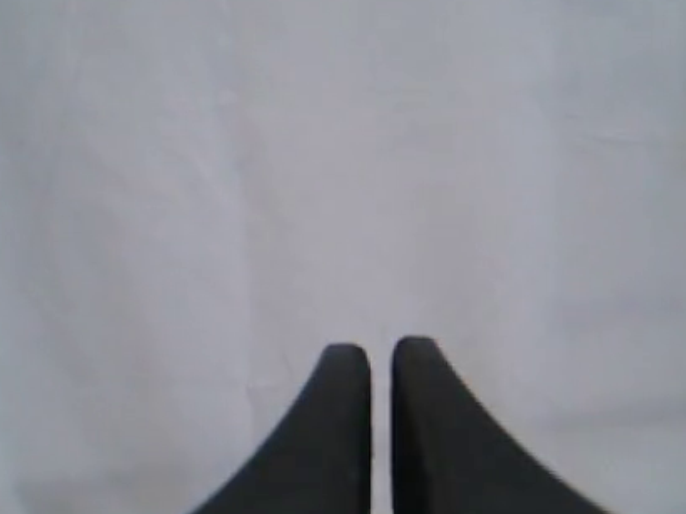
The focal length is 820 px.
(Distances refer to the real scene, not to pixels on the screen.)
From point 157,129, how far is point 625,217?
1.336ft

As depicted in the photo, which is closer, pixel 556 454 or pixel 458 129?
pixel 458 129

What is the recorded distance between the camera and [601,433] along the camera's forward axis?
74.2 centimetres

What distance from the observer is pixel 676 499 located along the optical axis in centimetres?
75.2

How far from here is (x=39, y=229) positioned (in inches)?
28.70

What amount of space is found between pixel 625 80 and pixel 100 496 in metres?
0.595

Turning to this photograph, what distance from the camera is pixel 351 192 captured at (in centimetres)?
70.9

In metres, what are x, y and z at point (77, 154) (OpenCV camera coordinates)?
(-0.230, -0.089, 0.713)

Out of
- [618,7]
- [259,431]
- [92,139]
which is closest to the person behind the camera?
[618,7]

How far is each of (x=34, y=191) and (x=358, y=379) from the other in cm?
68.0

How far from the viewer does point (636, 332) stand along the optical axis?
2.367 ft

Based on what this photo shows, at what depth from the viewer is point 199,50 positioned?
2.263ft

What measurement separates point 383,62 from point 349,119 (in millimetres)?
55

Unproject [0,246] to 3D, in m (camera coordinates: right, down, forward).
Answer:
(-0.302, -0.010, 0.734)

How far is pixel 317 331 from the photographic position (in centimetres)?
73.5

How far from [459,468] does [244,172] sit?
2.110 ft

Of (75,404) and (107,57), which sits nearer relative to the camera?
(107,57)

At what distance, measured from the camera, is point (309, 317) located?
73.3 centimetres

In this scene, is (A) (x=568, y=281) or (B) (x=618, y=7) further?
(A) (x=568, y=281)

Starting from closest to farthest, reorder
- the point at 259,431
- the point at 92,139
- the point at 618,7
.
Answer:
1. the point at 618,7
2. the point at 92,139
3. the point at 259,431

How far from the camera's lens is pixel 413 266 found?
719mm

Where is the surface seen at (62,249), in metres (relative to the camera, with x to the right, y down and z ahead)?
(-0.248, -0.007, 0.732)

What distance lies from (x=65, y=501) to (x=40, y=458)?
0.155 feet
